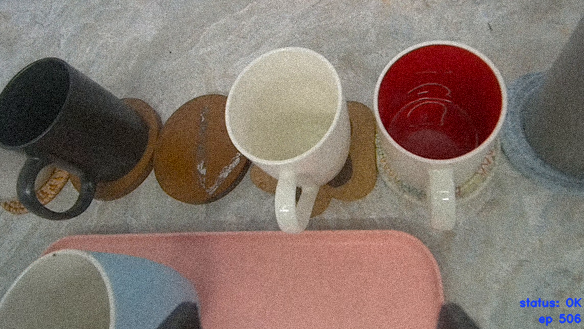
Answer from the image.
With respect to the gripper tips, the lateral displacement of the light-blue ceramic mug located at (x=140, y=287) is 11 cm to the left.
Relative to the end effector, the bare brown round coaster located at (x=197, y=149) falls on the left.
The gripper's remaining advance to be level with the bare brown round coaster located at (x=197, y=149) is 25 cm.
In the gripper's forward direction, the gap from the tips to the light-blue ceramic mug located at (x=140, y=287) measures 8 cm.
